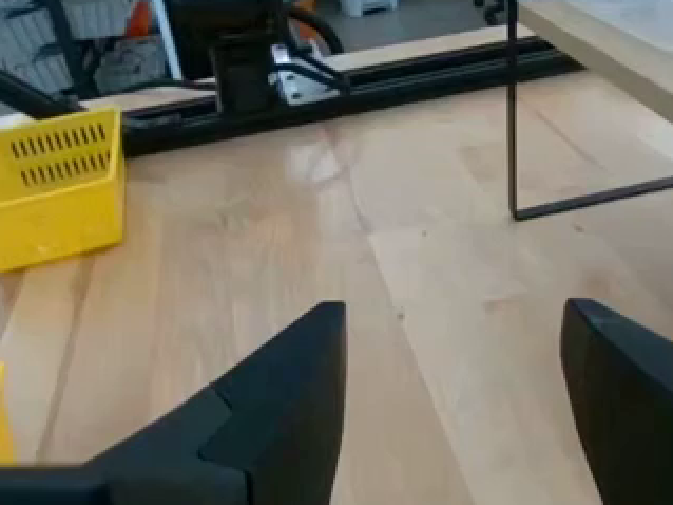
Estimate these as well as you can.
| point <212, 153> depth value | 611 millimeters |
| camera-nearest of point <216, 98> and point <431, 184> | Point <431, 184> |
| further back: point <374, 263> or point <579, 51> | Point <374, 263> |
| camera range to point <133, 191> | 573 millimeters |
| point <640, 237> range from camera | 414 millimeters |
